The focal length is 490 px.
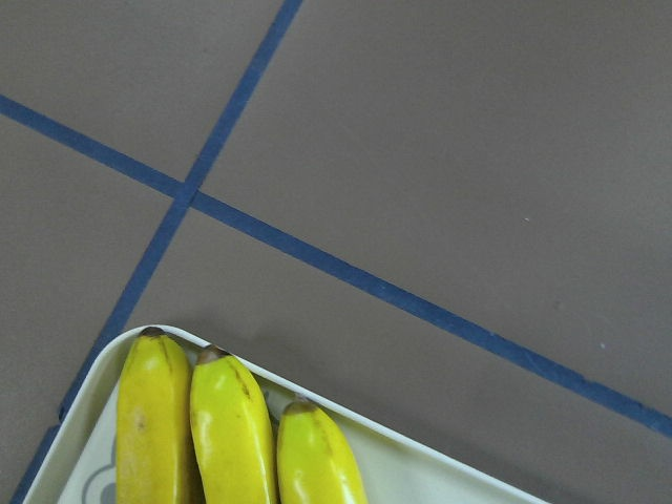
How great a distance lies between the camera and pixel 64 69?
11.15 inches

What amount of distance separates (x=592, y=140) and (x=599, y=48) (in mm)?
54

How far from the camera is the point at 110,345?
24.7 cm

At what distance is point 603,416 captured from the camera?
0.25 metres

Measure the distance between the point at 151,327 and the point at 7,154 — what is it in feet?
0.45

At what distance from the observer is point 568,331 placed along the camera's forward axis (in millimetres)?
254

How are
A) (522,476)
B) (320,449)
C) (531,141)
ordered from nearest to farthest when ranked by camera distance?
(320,449) < (522,476) < (531,141)

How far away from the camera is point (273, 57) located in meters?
0.28

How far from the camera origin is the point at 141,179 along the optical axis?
27.3 centimetres

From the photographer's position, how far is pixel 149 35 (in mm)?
284

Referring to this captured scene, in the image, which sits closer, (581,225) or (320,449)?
(320,449)

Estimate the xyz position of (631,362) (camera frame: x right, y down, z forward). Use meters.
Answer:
(0.152, 0.056, 0.251)

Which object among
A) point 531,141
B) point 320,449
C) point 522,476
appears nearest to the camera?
point 320,449

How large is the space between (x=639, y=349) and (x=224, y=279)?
0.724 ft

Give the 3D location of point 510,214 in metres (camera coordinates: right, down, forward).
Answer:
(0.094, -0.022, 0.263)

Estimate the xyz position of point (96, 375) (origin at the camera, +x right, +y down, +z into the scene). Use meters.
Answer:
(-0.121, 0.061, 0.247)

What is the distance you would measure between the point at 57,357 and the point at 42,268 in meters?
0.05

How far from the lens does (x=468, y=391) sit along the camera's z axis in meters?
0.25

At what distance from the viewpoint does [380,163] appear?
0.883 ft

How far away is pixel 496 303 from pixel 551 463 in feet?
0.28

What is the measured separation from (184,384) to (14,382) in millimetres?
108

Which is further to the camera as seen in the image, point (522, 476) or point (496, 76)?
point (496, 76)
